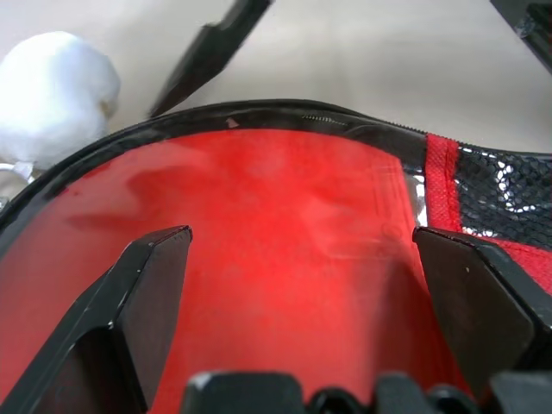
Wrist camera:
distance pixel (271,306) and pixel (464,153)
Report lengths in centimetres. about 9.7 centimetres
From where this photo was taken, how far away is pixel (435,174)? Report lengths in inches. about 5.1 inches
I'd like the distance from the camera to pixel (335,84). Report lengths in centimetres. about 22.4 centimetres
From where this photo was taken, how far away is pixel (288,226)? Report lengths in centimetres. about 12.1 centimetres
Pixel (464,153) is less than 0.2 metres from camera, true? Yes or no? yes
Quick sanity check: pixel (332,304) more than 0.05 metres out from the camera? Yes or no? yes
